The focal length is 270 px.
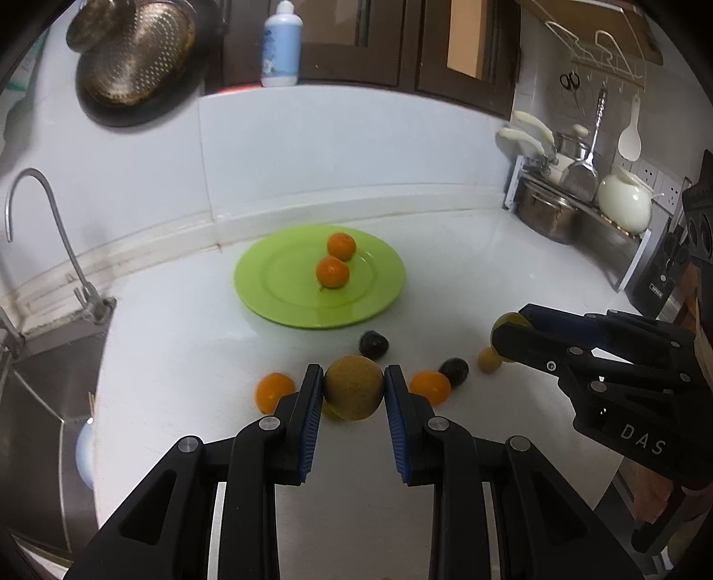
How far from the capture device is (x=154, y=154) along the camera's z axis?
0.904ft

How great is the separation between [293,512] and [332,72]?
0.598 m

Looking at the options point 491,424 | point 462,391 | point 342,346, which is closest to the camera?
point 491,424

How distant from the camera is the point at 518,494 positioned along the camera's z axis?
47 mm

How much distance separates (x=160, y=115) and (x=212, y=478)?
16.62 inches

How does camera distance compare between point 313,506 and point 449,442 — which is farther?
point 313,506

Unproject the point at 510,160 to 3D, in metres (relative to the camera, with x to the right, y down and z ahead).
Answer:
(0.426, -0.383, 0.578)

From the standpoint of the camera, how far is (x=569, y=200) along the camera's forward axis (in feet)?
1.505

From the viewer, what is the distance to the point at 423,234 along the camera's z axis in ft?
1.566

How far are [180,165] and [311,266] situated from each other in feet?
0.846

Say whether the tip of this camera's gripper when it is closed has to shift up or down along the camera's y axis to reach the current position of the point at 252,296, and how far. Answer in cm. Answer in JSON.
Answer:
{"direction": "up", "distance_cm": 4.1}

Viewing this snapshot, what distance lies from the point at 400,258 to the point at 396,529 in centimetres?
35.1

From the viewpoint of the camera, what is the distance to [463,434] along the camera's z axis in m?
0.073

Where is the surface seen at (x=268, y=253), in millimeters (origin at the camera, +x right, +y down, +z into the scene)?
(-121, -70, 372)

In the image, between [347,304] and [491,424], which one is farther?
[347,304]

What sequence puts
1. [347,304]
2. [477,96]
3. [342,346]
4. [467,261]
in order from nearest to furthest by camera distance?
1. [342,346]
2. [347,304]
3. [467,261]
4. [477,96]

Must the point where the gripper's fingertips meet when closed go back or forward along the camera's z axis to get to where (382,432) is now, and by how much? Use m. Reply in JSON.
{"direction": "forward", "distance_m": 0.076}

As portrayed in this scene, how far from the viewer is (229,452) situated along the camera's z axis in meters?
0.069

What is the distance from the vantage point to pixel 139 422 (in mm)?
181

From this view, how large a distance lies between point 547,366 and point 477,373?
0.165 m

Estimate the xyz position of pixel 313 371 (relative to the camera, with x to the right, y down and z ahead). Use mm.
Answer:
(-18, 30, 117)

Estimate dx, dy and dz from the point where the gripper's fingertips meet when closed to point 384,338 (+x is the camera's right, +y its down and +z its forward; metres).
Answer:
(0.031, 0.000, 0.130)

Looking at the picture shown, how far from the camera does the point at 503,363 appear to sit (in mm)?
265

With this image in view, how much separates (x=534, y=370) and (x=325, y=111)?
464mm

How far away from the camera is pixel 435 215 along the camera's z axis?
0.550 metres

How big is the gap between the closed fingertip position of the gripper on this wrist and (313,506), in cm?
12.0

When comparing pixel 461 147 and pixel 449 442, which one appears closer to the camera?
pixel 449 442
